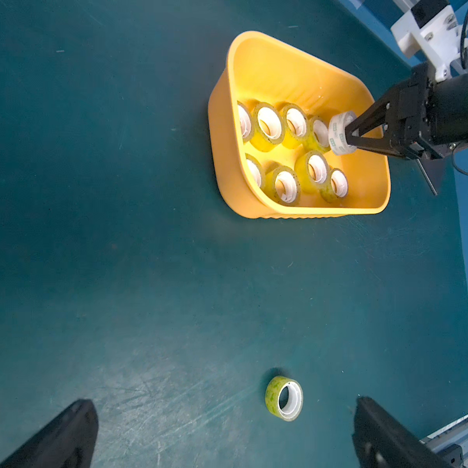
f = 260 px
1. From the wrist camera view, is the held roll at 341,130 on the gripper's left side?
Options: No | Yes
No
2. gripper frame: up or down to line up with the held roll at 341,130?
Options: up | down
up
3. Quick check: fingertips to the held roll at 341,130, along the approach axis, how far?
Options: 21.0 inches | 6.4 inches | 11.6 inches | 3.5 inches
11.6 inches
